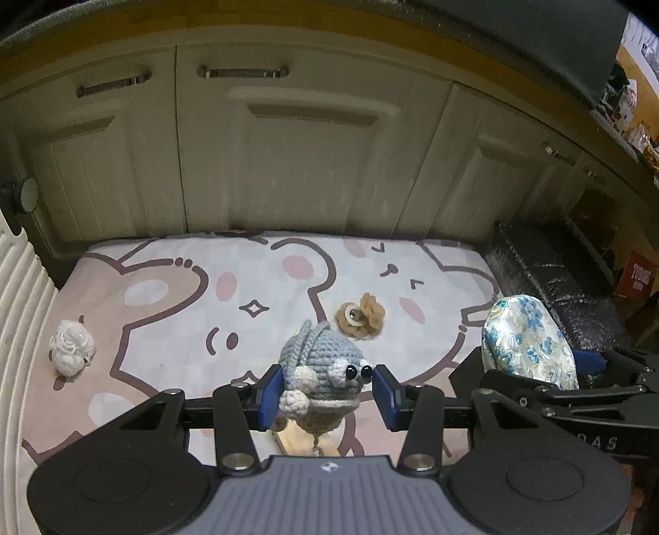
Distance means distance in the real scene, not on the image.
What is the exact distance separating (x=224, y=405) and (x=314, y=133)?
0.367 metres

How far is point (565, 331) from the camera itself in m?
0.370

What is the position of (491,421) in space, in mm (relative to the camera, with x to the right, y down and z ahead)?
(47, 35, 74)

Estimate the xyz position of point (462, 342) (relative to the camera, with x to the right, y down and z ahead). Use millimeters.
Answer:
(191, 61, 405)

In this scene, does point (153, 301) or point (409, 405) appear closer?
point (409, 405)

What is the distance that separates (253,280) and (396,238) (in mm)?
275

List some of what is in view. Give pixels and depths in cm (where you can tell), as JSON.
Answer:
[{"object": "white rosette scrunchie", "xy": [71, 347], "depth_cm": 25.1}, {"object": "brown fuzzy hair tie", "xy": [361, 319]}, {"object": "cartoon bear mat", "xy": [173, 296], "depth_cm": 36.4}, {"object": "grey crocheted mouse toy", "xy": [319, 370], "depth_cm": 14.0}, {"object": "blue floral brocade pouch", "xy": [525, 339], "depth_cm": 17.1}, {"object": "wooden tag", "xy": [307, 443], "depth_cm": 25.9}]

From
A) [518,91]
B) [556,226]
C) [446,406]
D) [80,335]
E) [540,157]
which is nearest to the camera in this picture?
[446,406]

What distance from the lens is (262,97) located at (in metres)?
0.305

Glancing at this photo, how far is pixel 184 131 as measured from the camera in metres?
0.316

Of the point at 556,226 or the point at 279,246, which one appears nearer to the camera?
the point at 279,246

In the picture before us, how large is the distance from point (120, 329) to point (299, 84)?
0.370 metres

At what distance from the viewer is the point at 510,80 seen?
0.278m

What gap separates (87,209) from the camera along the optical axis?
353 millimetres

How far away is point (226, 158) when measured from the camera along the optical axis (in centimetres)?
36.4

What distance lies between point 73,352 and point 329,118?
41.7 cm

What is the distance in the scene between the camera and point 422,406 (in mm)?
88

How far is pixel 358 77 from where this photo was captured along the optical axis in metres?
0.299
